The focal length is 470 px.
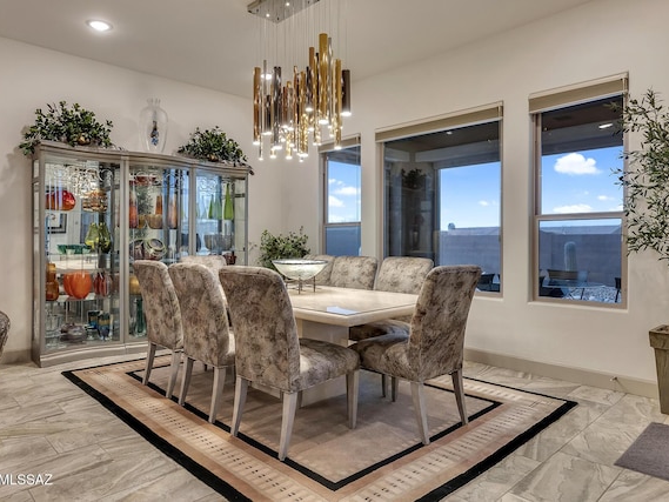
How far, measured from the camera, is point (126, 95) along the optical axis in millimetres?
4762

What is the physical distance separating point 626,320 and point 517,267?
33.9 inches

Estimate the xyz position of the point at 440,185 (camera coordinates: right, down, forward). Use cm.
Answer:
(106, -66, 469)

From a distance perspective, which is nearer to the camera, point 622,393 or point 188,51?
point 622,393

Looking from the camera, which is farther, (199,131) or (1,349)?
(199,131)

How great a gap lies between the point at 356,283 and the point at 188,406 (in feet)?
5.25

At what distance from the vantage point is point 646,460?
236 centimetres

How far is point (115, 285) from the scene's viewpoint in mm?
4423

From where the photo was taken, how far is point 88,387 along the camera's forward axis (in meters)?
3.41

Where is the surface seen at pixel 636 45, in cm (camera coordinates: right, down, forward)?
(211, -144, 331)

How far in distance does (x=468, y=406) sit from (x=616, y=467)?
3.09ft

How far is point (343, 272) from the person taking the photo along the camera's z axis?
158 inches

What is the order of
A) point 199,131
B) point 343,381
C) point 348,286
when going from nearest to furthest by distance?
point 343,381 < point 348,286 < point 199,131

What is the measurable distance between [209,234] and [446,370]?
3290 millimetres

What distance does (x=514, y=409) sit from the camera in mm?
3047

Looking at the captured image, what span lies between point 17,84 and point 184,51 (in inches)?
58.3

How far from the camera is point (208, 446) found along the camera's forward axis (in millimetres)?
2456

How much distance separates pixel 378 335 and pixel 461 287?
106 cm

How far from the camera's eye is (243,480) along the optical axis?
2.11 m

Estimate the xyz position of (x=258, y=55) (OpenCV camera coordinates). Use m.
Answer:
(-0.72, -1.84, 4.40)

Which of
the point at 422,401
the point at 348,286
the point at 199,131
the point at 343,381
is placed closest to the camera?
the point at 422,401

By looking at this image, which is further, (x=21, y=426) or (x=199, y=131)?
(x=199, y=131)

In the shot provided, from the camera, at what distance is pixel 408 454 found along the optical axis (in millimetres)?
2384
